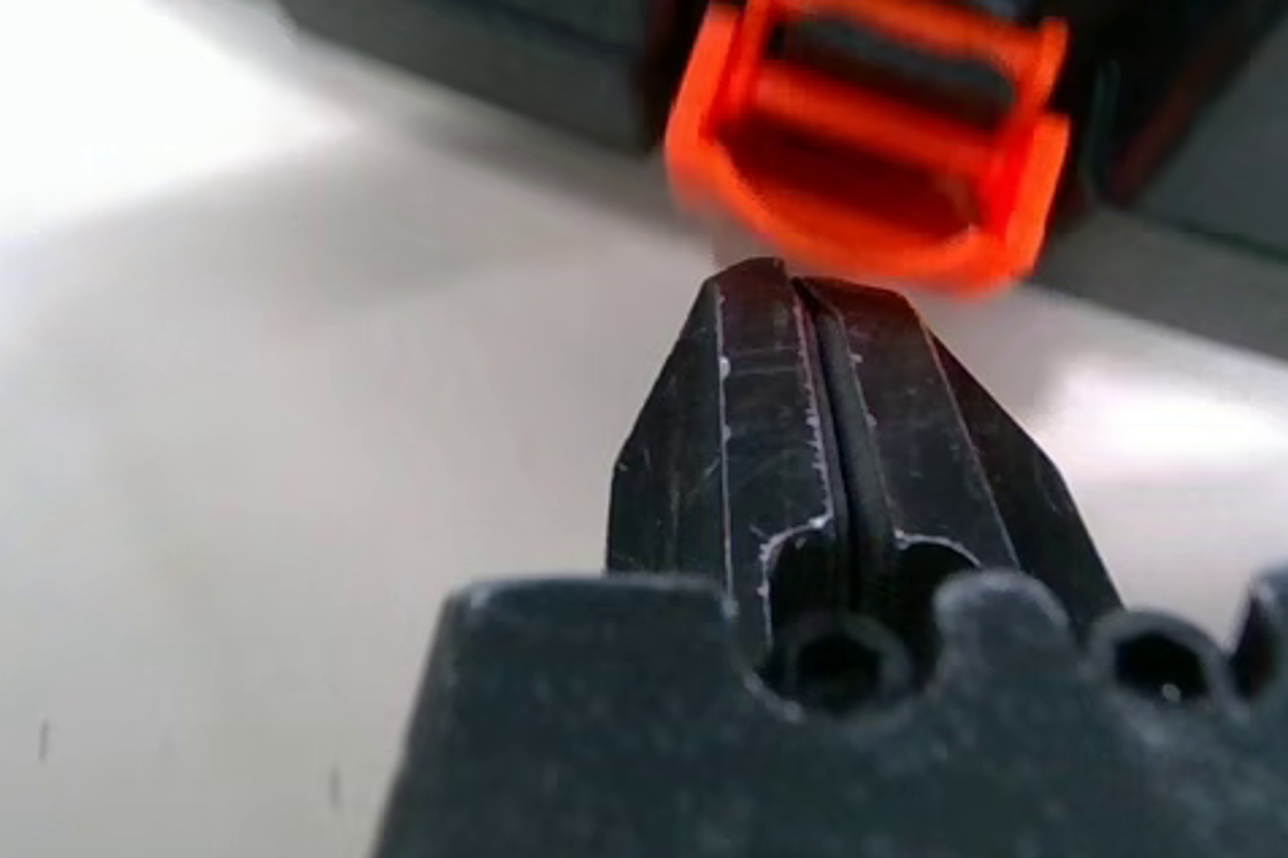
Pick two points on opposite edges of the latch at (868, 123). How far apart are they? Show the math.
Real size ≈ 2.8 cm
Endpoints: (684, 66), (1056, 182)
Size in pixels = √((1056 − 684)² + (182 − 66)²) = 390 px
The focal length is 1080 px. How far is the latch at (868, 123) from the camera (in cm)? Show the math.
Distance = focal length × real size ÷ size in pixels = 1080 × 2.8 ÷ 390 = 7.8 cm
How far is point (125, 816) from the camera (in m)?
0.09
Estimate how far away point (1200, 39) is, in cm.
6.7
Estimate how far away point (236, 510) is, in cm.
9.9
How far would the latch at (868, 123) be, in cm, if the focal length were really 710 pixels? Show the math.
Distance = focal length × real size ÷ size in pixels = 710 × 2.8 ÷ 390 = 5.1 cm
